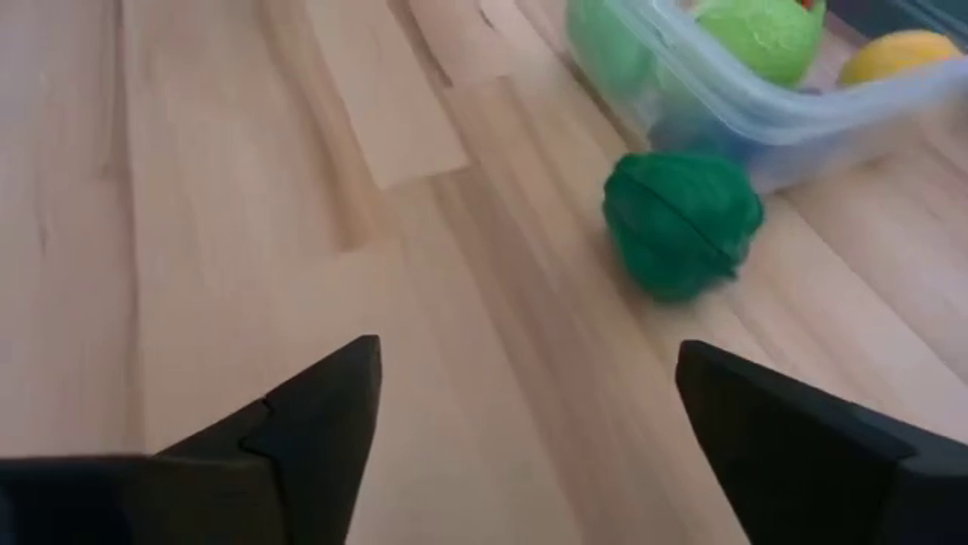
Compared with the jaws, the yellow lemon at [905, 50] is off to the right.
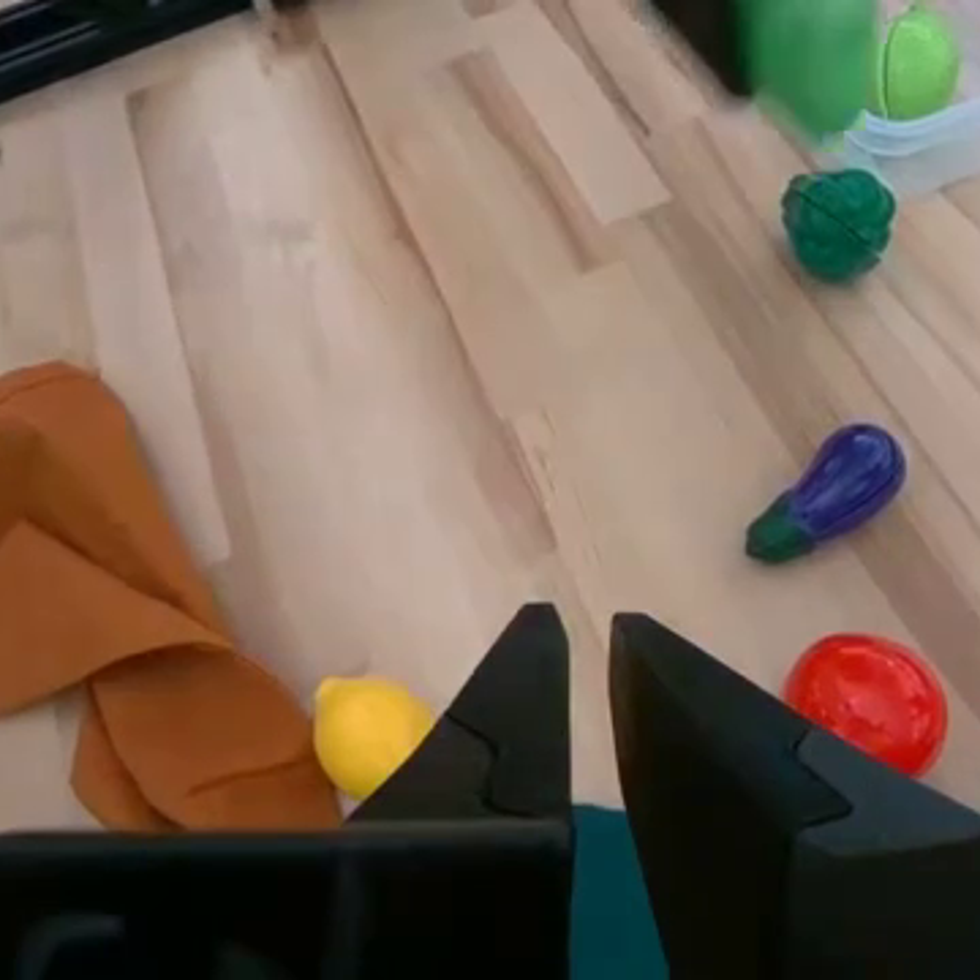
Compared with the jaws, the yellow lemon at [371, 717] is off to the left.
